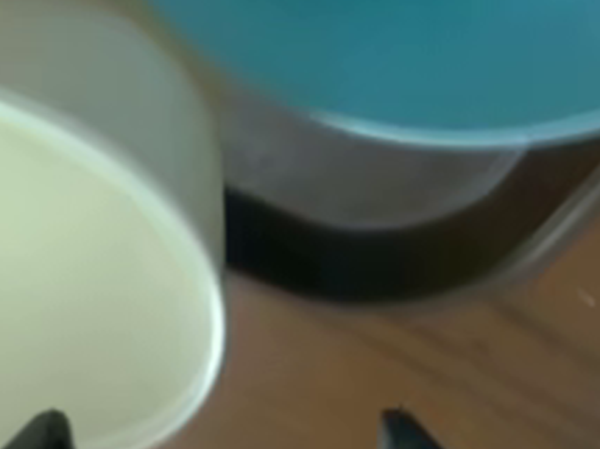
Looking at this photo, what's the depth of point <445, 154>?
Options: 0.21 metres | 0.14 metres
0.21 metres

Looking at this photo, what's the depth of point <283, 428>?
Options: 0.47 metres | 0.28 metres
0.28 metres

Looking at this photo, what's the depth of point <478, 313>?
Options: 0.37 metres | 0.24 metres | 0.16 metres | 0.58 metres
0.24 metres

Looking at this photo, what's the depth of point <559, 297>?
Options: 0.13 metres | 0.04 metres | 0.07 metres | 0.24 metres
0.24 metres

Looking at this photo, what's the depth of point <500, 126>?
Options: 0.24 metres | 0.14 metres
0.14 metres

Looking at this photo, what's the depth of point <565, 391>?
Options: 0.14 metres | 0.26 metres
0.26 metres

